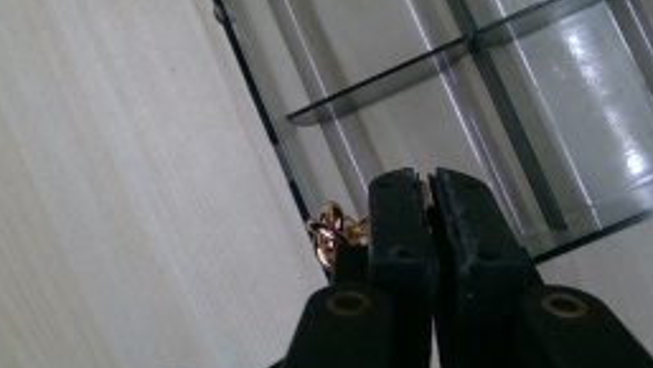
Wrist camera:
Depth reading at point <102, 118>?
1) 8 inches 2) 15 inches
1) 8 inches
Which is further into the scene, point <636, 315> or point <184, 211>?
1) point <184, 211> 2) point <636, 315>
1) point <184, 211>
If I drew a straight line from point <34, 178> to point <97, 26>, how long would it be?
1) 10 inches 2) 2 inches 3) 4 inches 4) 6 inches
2) 2 inches
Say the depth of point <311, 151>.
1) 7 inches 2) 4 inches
1) 7 inches
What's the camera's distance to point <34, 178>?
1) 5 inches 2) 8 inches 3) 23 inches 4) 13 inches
2) 8 inches
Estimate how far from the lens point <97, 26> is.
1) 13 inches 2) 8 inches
2) 8 inches
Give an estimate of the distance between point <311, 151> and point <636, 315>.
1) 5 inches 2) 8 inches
1) 5 inches
